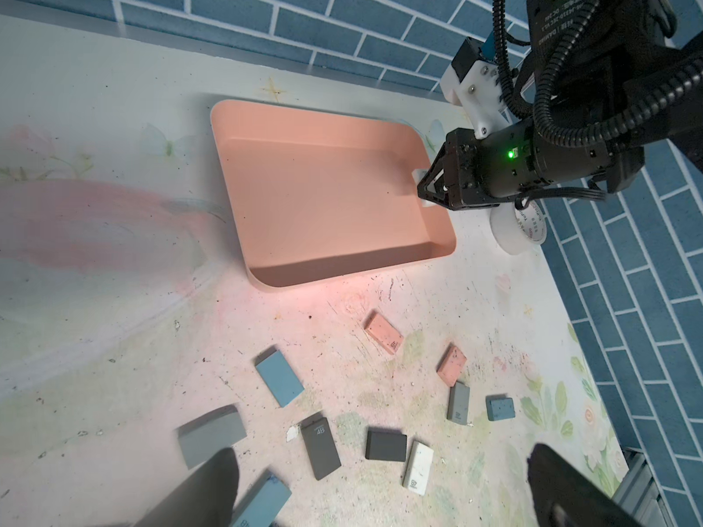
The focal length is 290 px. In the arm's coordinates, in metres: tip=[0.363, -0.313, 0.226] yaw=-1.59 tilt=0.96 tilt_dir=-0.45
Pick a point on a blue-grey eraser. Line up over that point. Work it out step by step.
Blue-grey eraser: pixel (259, 507)
Spot straight below the gripper: (261, 420)
Offset right in the picture ≈ 0.006 m
Offset up in the picture ≈ -0.062 m
Picture right, in the arm's axes = (cos(yaw), sin(yaw)) = (cos(-1.59), sin(-1.59)) = (-0.019, -1.000)
Picture up, in the arm's axes = (-sin(yaw), cos(yaw)) = (1.000, -0.019)
Move = offset right * picture right + offset up * picture up = 0.006 * (-0.019, -1.000) + (-0.062) * (1.000, -0.019) = (-0.062, -0.005) m
Target = tip + move = (0.363, -0.313) + (-0.062, -0.005) = (0.301, -0.318) m
Length of the move = sqrt((-0.062)^2 + (-0.005)^2) = 0.062 m
Already lined up (within 0.02 m)? 0.062 >= 0.02, so no
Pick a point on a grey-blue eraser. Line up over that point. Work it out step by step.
Grey-blue eraser: pixel (215, 431)
Spot straight below the gripper: (261, 420)
Offset right in the picture ≈ -0.036 m
Offset up in the picture ≈ -0.006 m
Picture right, in the arm's axes = (cos(yaw), sin(yaw)) = (cos(-1.59), sin(-1.59)) = (-0.019, -1.000)
Picture up, in the arm's axes = (-sin(yaw), cos(yaw)) = (1.000, -0.019)
Move = offset right * picture right + offset up * picture up = -0.036 * (-0.019, -1.000) + (-0.006) * (1.000, -0.019) = (-0.005, 0.036) m
Target = tip + move = (0.363, -0.313) + (-0.005, 0.036) = (0.358, -0.277) m
Length of the move = sqrt((-0.005)^2 + 0.036^2) = 0.036 m
Already lined up (within 0.02 m)? 0.036 >= 0.02, so no
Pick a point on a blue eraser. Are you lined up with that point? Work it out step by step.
Blue eraser: pixel (280, 377)
Spot straight below the gripper: (261, 420)
Offset right in the picture ≈ 0.010 m
Offset up in the picture ≈ 0.034 m
Picture right, in the arm's axes = (cos(yaw), sin(yaw)) = (cos(-1.59), sin(-1.59)) = (-0.019, -1.000)
Picture up, in the arm's axes = (-sin(yaw), cos(yaw)) = (1.000, -0.019)
Move = offset right * picture right + offset up * picture up = 0.010 * (-0.019, -1.000) + 0.034 * (1.000, -0.019) = (0.034, -0.011) m
Target = tip + move = (0.363, -0.313) + (0.034, -0.011) = (0.397, -0.324) m
Length of the move = sqrt(0.034^2 + (-0.011)^2) = 0.036 m
Lined up (within 0.02 m)? 0.036 >= 0.02, so no
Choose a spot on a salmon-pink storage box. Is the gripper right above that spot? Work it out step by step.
Salmon-pink storage box: pixel (329, 213)
Spot straight below the gripper: (261, 420)
Offset right in the picture ≈ 0.047 m
Offset up in the picture ≈ 0.215 m
Picture right, in the arm's axes = (cos(yaw), sin(yaw)) = (cos(-1.59), sin(-1.59)) = (-0.019, -1.000)
Picture up, in the arm's axes = (-sin(yaw), cos(yaw)) = (1.000, -0.019)
Move = offset right * picture right + offset up * picture up = 0.047 * (-0.019, -1.000) + 0.215 * (1.000, -0.019) = (0.214, -0.051) m
Target = tip + move = (0.363, -0.313) + (0.214, -0.051) = (0.577, -0.364) m
Length of the move = sqrt(0.214^2 + (-0.051)^2) = 0.220 m
Lined up (within 0.02 m)? 0.220 >= 0.02, so no
